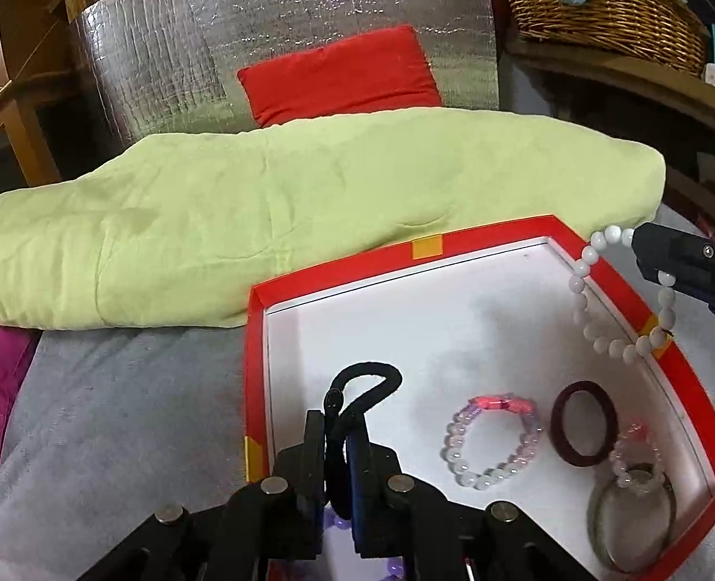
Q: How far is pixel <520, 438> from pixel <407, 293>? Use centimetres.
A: 13 centimetres
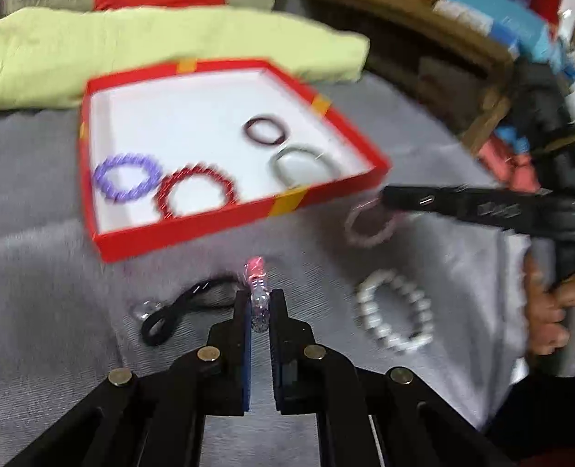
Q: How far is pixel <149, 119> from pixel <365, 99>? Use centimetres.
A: 39 centimetres
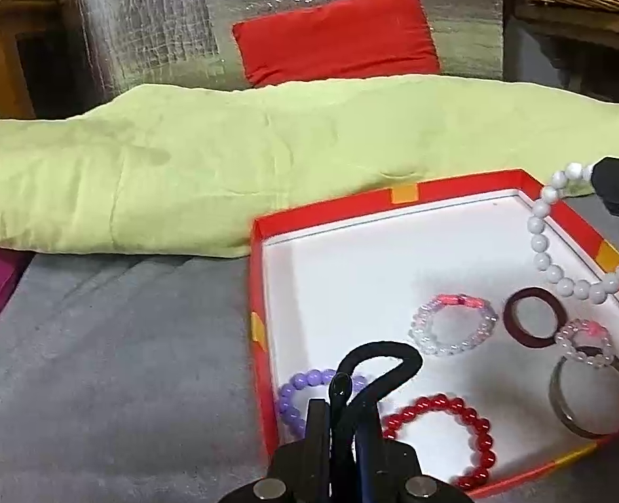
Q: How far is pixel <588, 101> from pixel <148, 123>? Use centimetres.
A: 56 centimetres
